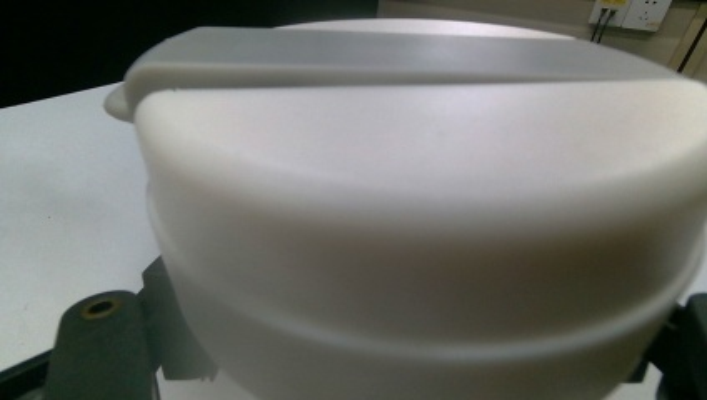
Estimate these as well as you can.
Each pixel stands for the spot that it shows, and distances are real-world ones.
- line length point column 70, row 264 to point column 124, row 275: 3.0 centimetres
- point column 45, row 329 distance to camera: 14.6 centimetres
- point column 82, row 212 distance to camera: 20.8 centimetres
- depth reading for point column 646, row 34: 104.5 centimetres
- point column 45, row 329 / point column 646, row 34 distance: 143.0 centimetres
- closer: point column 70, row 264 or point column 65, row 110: point column 70, row 264
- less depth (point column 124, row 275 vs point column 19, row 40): point column 124, row 275
